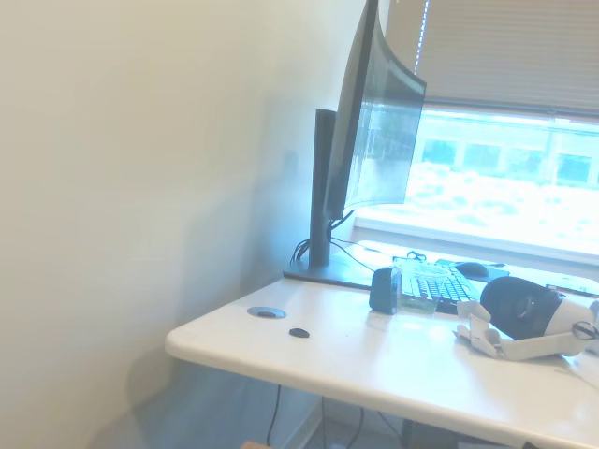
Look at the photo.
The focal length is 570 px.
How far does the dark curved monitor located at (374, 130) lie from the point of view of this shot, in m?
1.224 m.
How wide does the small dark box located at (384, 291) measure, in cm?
4.9 cm.
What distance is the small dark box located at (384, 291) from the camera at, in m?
1.072 m.
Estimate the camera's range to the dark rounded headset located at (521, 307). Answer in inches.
39.3 in.
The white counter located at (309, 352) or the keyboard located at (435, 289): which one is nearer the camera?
The white counter.
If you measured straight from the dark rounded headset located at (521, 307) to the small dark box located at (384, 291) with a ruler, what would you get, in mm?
237 mm.
